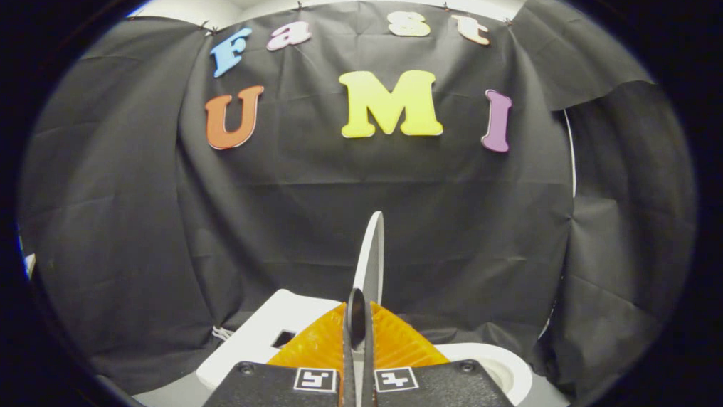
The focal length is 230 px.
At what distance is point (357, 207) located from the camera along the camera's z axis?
958 mm

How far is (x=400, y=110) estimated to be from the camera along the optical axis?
0.85 metres

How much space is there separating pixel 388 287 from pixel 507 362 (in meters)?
0.72

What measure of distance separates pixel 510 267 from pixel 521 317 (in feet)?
1.26

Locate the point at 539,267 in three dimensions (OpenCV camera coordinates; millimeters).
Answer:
(883, 347, 829)

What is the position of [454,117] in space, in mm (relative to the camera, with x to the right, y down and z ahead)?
(383, -417, 834)

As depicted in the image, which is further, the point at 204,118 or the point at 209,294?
the point at 209,294

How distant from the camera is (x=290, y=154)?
3.021 feet

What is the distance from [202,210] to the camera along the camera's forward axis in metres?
1.00

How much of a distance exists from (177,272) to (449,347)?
1349mm

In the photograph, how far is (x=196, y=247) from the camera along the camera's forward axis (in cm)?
101.7

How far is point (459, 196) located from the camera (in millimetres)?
913

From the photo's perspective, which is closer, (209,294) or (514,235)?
(514,235)

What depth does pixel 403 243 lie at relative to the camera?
3.212ft

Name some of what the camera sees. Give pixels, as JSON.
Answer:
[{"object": "white toilet lid", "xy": [371, 255]}, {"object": "toilet bowl", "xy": [504, 373]}]

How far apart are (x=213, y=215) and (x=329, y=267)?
0.67 metres

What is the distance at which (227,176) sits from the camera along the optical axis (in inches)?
37.71
